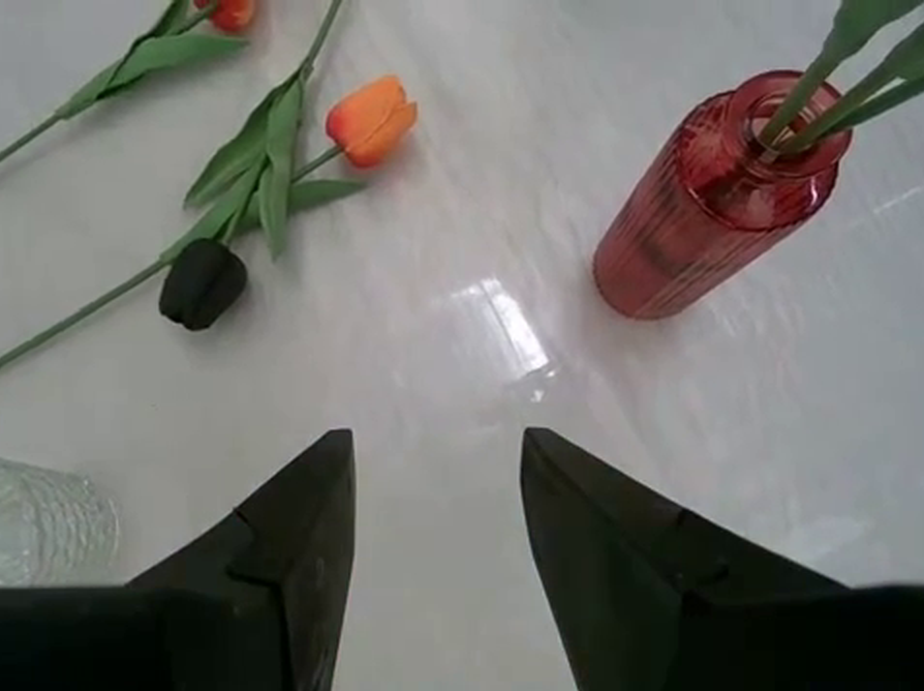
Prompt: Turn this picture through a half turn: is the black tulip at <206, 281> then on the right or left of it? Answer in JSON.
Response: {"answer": "right"}

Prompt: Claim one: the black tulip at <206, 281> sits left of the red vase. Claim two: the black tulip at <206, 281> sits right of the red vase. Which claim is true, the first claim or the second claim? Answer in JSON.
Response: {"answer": "the first claim"}

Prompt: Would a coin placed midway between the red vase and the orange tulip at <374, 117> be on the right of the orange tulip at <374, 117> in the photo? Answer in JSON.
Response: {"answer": "yes"}

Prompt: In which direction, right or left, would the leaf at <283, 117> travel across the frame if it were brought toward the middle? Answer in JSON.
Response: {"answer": "right"}

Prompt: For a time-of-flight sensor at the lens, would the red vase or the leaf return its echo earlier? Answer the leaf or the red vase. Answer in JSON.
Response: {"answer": "the red vase"}

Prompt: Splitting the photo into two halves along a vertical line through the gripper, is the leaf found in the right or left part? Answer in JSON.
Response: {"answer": "left"}

